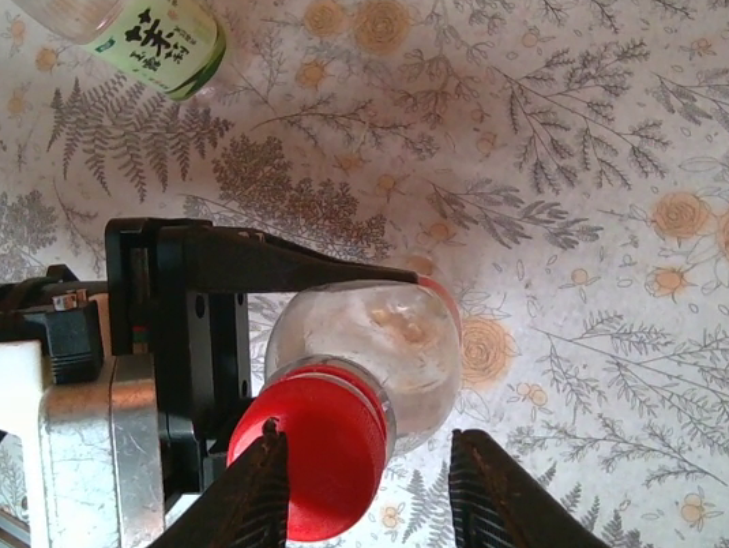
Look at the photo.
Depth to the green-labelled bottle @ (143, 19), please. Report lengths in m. approx. 0.272 m
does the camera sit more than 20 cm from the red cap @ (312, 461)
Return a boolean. false
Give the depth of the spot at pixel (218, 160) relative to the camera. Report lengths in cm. approx. 37.5 cm
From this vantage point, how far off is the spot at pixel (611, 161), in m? approx. 0.315 m
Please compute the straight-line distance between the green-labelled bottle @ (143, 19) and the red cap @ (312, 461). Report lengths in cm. approx. 26.1 cm
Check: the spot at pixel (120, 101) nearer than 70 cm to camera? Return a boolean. true
